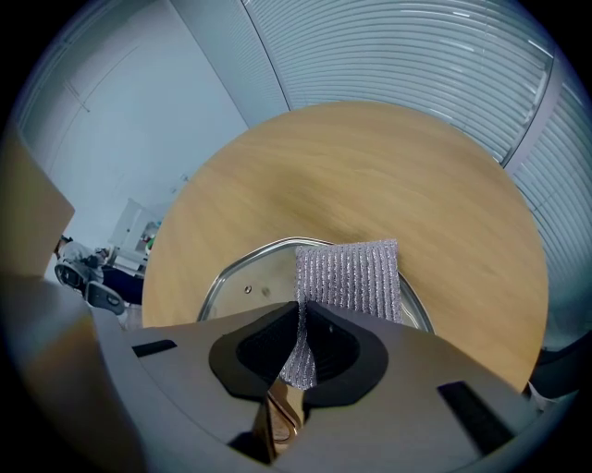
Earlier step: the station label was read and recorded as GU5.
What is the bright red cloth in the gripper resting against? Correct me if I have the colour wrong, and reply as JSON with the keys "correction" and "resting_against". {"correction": "the cloth is silvery grey, not bright red", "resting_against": "a round object with a shiny metal rim"}
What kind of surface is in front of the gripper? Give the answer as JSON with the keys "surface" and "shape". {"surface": "light wood-coloured table", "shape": "round"}
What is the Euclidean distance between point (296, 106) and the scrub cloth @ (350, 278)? 95.2 centimeters
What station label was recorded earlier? The station label recorded earlier was GU5.
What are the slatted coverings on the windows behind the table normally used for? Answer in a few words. Blocking or controlling light
